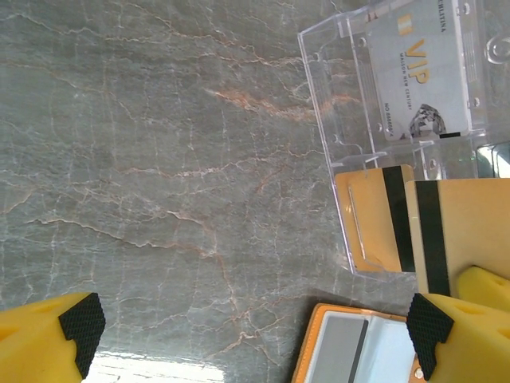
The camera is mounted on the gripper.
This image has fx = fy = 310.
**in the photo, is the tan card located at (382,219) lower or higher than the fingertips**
higher

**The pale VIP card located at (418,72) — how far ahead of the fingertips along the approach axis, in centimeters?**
15.6 cm

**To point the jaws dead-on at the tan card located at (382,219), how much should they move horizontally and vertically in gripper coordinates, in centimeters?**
right by 9.2 cm and down by 4.4 cm

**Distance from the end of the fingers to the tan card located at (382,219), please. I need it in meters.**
0.162 m

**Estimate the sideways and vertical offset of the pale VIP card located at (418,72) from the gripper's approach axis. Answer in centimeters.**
right by 10.9 cm and up by 5.4 cm

